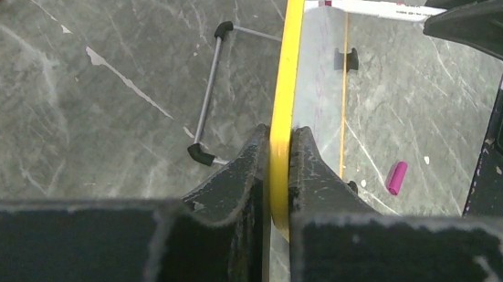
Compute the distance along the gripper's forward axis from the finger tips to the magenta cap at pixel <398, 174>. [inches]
5.1 in.

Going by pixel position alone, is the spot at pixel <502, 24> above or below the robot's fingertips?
Above.

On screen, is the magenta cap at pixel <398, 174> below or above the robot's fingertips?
Below.

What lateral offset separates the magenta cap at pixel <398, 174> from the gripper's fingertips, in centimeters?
11.6 cm right.

